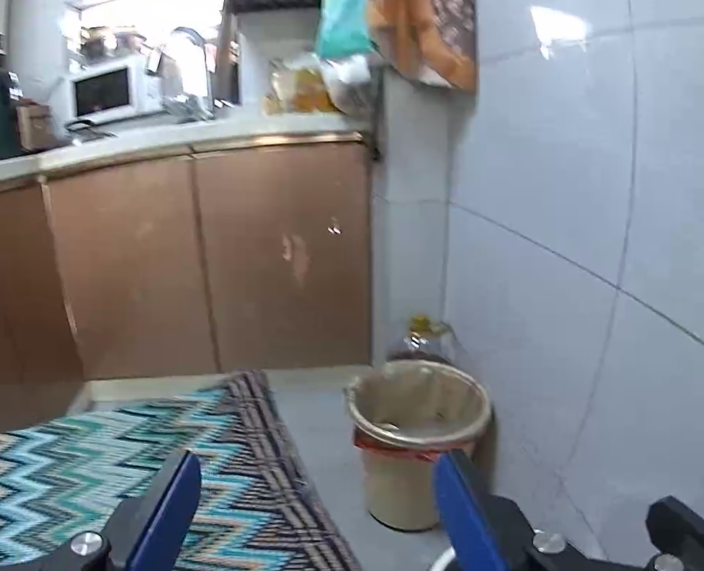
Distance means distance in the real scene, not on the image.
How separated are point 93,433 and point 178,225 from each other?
0.801 metres

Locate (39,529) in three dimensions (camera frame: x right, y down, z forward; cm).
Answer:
(-27.0, 20.4, 26.7)

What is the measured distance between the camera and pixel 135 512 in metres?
0.077

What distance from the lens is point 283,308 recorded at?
1231 millimetres

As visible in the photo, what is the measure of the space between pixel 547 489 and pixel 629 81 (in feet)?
1.897

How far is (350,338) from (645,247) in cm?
97.3

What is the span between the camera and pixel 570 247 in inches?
21.47

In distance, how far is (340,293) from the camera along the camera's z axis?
1.239 m

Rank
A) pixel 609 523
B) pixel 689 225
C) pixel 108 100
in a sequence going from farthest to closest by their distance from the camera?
1. pixel 108 100
2. pixel 609 523
3. pixel 689 225

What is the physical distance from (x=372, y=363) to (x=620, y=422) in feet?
3.069

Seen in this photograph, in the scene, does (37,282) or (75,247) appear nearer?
(37,282)

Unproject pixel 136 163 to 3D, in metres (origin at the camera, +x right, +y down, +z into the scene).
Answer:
(-0.555, -0.335, 1.036)

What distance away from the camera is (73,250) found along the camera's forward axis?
107.1 cm

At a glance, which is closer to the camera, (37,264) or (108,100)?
(37,264)

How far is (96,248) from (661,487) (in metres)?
1.312

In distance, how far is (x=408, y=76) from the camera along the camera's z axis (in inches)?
33.57

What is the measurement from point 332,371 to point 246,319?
306 mm

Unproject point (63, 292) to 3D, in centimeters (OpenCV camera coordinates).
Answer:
(-84.2, -0.1, 110.4)

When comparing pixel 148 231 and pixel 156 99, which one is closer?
pixel 148 231

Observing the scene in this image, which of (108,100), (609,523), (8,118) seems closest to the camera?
(609,523)

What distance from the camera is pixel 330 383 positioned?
52.46 inches

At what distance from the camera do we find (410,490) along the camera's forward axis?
765 millimetres

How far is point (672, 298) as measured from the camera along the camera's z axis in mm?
360
